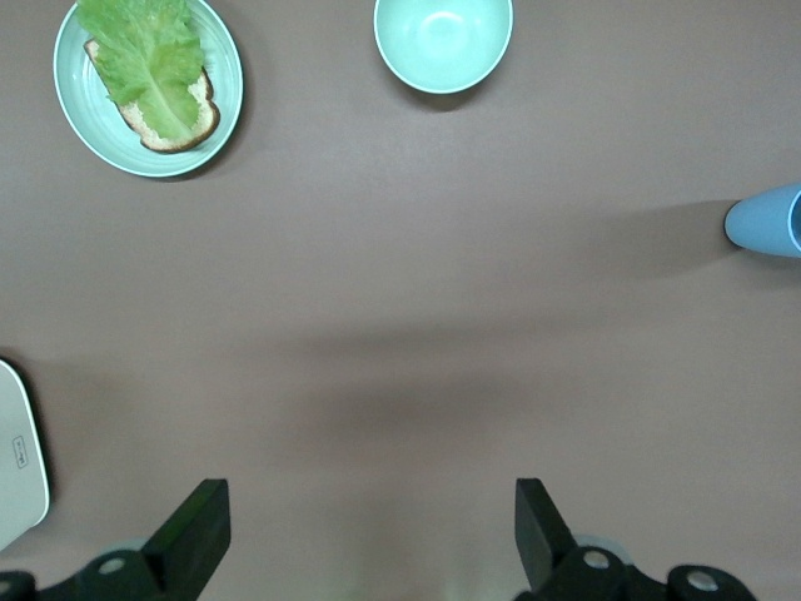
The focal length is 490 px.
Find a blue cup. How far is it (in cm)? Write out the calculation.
Position in the image: (764, 224)
Endpoints: (762, 193), (762, 252)
Apparent size = 252 - 193 = 59 px
Actual size ≈ 6.2 cm
Distance from the camera = focal length × actual size / apparent size = 490 × 6.2 / 59 = 51.5 cm
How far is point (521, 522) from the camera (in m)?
0.138
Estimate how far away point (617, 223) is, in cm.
55.5
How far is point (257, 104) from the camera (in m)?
0.536
